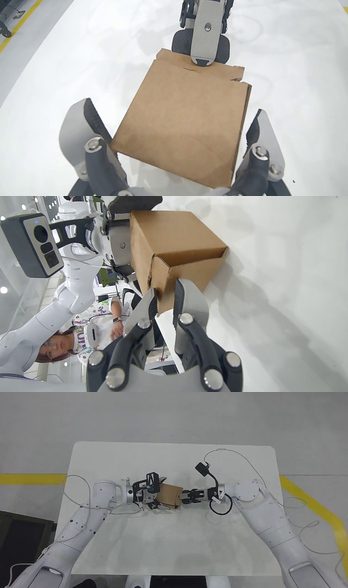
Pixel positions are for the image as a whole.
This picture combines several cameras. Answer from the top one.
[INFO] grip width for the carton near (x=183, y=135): 8.6 centimetres
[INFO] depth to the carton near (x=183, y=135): 10.5 centimetres
